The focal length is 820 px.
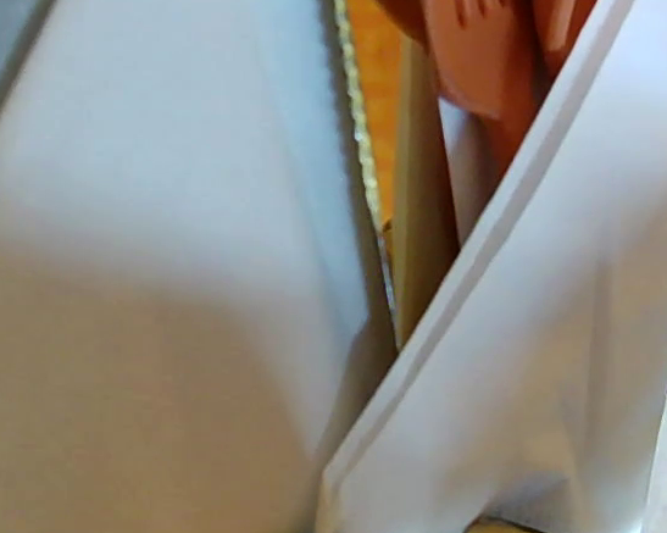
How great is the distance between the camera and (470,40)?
0.087m

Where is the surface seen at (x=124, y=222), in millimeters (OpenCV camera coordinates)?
(-17, -3, 67)

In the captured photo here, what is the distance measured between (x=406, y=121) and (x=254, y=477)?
1.64 inches

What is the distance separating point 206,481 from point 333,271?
26 mm

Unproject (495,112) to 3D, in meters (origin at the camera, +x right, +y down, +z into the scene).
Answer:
(0.019, -0.017, 0.092)

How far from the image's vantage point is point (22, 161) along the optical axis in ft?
0.193

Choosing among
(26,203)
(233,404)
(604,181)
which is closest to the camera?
(26,203)

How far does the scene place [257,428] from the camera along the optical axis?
0.086 metres

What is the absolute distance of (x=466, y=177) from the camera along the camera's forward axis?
9.4 cm

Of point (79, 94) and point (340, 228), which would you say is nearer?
point (79, 94)

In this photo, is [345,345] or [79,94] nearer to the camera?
[79,94]

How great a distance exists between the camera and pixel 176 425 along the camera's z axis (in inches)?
3.05

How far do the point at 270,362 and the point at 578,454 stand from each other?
0.184 ft

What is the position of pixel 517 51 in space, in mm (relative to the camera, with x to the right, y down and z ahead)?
(22, -25, 92)

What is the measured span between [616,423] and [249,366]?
0.067 metres

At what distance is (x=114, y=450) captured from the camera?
72 mm

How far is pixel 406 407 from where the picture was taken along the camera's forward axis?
0.306 feet

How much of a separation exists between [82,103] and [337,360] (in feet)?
0.146

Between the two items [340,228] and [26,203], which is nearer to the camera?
[26,203]

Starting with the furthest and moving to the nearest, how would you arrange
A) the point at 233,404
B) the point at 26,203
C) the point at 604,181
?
the point at 604,181 → the point at 233,404 → the point at 26,203

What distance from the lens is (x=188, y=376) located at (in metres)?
0.077

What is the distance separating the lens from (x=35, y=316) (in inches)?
2.49

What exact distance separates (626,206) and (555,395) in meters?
0.027
